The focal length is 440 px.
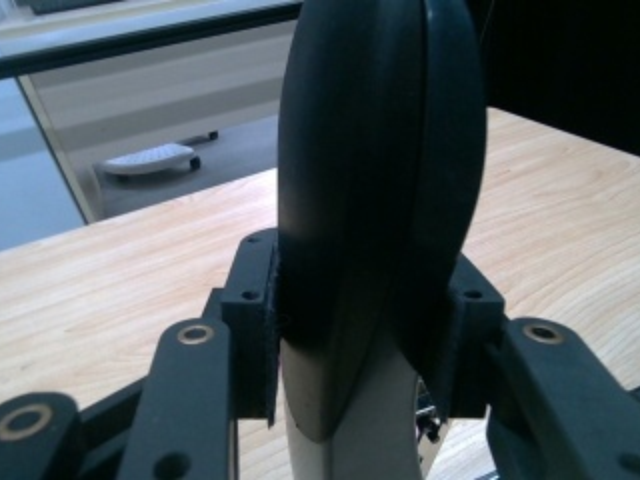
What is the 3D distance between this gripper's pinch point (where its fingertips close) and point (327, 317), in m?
0.034

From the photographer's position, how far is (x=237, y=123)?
162.7cm

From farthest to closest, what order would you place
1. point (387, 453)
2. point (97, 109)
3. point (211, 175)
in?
point (211, 175) → point (97, 109) → point (387, 453)

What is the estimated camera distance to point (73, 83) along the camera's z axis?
124.4cm

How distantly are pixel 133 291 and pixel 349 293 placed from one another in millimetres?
377

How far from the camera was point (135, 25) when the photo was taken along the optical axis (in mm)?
1113

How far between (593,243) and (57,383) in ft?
1.545

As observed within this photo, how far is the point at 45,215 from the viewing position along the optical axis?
4.332 feet

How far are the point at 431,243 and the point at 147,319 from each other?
35.1cm

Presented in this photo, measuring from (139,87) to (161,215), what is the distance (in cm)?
104.1

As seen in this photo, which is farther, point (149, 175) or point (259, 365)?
point (149, 175)

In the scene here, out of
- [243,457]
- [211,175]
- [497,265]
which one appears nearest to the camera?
[243,457]

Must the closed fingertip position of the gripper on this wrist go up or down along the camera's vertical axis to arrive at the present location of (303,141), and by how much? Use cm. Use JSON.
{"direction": "up", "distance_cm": 2.5}

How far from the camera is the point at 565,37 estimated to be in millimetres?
1206

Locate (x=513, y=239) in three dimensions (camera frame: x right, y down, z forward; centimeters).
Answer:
(18.2, -0.1, 42.0)

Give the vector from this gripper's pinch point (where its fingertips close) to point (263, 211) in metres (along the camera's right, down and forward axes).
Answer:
(-0.070, -0.041, 0.388)

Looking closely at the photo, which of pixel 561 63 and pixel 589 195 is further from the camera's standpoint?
pixel 561 63

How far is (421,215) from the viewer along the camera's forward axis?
7.0cm

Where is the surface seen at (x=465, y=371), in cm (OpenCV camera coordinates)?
(2.6, 2.4, 8.0)

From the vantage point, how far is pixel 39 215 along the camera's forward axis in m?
1.311

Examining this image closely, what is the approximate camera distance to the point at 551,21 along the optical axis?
120.8 centimetres

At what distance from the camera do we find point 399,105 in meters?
0.064

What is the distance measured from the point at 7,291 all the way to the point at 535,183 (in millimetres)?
574

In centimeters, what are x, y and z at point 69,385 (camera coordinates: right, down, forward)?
(-19.2, 11.1, 32.0)

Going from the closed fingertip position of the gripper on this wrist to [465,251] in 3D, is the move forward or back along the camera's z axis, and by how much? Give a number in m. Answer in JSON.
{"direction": "forward", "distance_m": 0.297}

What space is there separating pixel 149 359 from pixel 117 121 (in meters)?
1.262

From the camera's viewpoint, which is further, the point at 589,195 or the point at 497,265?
the point at 589,195
